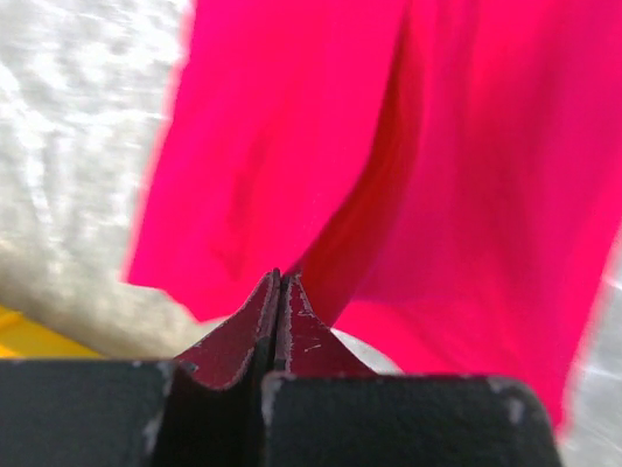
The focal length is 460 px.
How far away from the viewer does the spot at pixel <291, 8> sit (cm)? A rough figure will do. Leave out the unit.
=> 23
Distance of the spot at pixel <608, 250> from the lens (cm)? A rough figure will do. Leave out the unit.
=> 21
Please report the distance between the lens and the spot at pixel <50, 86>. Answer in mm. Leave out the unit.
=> 295
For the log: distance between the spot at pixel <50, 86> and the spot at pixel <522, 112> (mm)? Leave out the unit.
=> 284
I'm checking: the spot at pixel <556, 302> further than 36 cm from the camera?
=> no
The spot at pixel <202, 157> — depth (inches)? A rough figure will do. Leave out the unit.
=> 10
